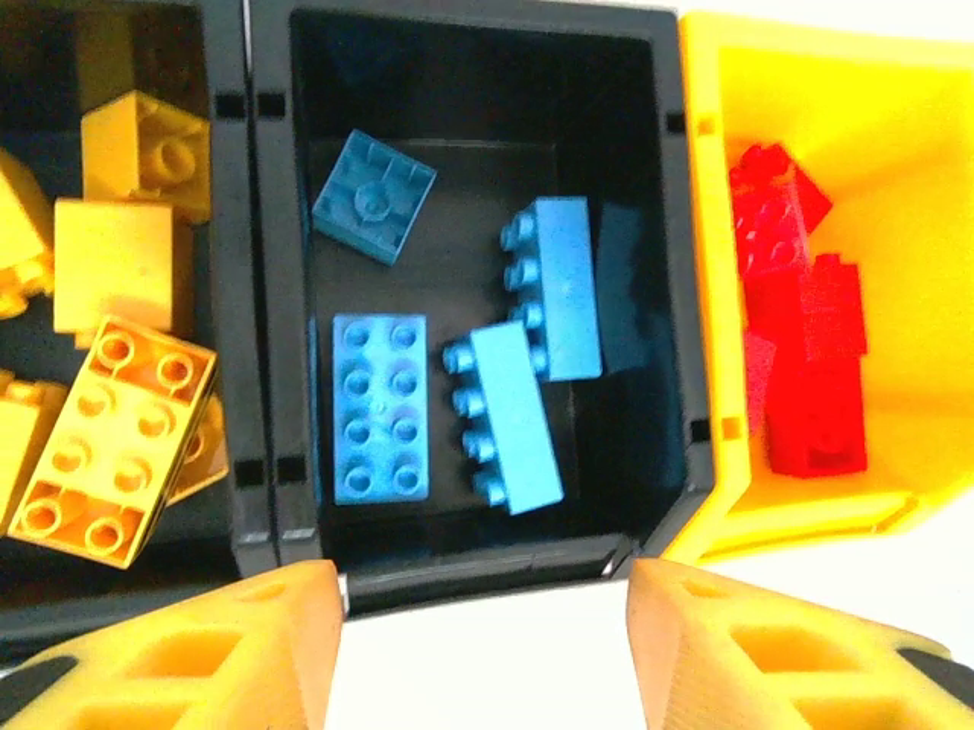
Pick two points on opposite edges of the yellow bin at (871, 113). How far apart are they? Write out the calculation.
Real size ~ 18.2 cm
Edge pixels: (827, 31), (849, 535)
Size in pixels = sqrt((849 - 827)**2 + (535 - 31)**2) = 504 px
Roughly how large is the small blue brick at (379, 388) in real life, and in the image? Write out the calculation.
Real size ~ 6.3 cm
Edge pixels: (379, 314), (381, 502)
Size in pixels = sqrt((381 - 379)**2 + (502 - 314)**2) = 188 px
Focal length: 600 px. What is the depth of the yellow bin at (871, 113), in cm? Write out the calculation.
Depth = focal length * real size / size in pixels = 600 * 18.2 / 504 = 21.7 cm
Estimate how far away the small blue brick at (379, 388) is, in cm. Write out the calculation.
Depth = focal length * real size / size in pixels = 600 * 6.3 / 188 = 20.1 cm
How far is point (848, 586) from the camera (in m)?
0.27
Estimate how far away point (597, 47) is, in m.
0.17
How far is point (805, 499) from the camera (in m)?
0.22
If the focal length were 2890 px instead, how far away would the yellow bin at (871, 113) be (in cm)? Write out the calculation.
Depth = focal length * real size / size in pixels = 2890 * 18.2 / 504 = 104.4 cm
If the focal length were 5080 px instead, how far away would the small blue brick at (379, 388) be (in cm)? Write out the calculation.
Depth = focal length * real size / size in pixels = 5080 * 6.3 / 188 = 170.2 cm
